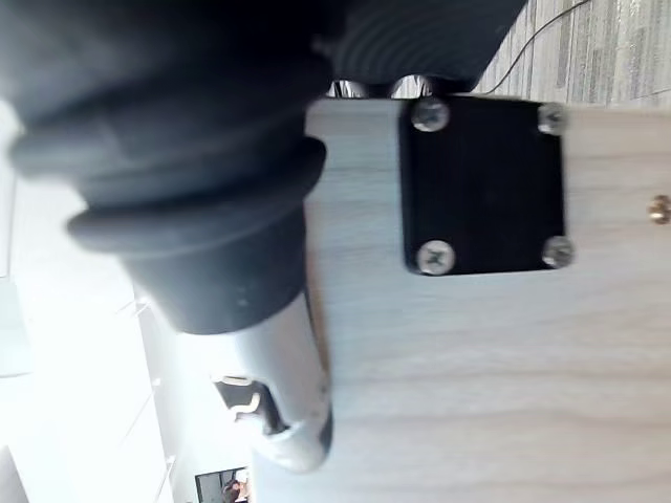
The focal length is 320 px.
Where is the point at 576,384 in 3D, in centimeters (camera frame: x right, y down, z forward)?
(6.9, 3.3, 8.8)

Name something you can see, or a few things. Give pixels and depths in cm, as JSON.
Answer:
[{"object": "square black plate", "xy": [482, 183], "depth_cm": 7.7}]

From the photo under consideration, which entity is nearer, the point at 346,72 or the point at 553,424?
the point at 346,72

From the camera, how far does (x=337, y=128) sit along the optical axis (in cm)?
7.6

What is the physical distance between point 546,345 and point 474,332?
2.1cm

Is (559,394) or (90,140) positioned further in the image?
(559,394)

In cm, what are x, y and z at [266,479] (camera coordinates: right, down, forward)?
(-1.5, 5.5, 8.1)

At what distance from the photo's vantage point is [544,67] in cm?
87.9

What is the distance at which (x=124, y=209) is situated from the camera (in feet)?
0.148

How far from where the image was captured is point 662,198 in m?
0.085

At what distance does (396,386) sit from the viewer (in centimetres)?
8.1

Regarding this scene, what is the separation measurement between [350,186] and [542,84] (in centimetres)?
112.6

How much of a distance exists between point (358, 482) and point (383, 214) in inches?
2.73

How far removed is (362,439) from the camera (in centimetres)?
8.1

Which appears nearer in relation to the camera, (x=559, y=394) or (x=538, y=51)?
(x=559, y=394)

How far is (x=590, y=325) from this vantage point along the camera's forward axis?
8.6 cm

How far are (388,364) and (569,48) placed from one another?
3.648ft

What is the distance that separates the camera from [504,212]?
0.258 feet
